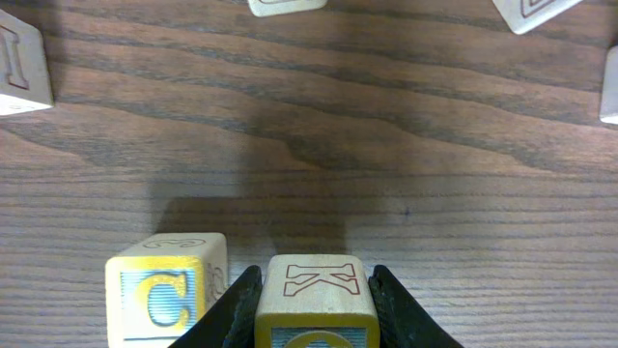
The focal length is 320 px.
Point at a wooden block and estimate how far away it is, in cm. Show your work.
Location: (316, 308)
Opposite edges: (260, 301), (372, 301)
Apparent size = 372 − 260 = 112 px
True size ≈ 2.7 cm
Depth = focal length × true size / apparent size = 320 × 2.7 / 112 = 7.7 cm
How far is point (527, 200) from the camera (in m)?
0.128
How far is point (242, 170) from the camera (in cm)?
12.4
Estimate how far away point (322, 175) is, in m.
0.125
